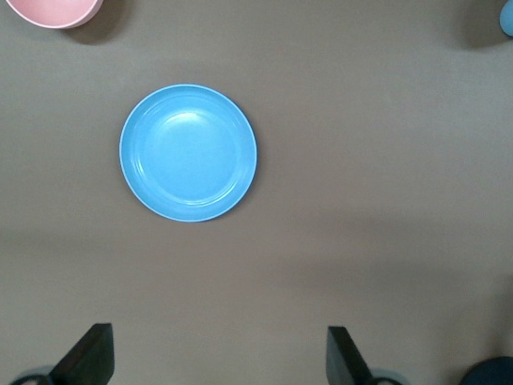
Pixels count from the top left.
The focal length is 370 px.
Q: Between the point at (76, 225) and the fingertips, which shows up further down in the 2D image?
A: The fingertips are further down in the 2D image.
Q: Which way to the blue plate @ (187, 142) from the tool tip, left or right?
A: It's left for the blue plate @ (187, 142).
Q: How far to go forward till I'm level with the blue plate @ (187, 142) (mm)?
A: The blue plate @ (187, 142) is 391 mm ahead.
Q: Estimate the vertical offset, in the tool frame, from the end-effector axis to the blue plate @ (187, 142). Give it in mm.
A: Estimate: 105 mm up.
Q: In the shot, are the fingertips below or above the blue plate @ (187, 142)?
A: In the shot, the fingertips are below the blue plate @ (187, 142).
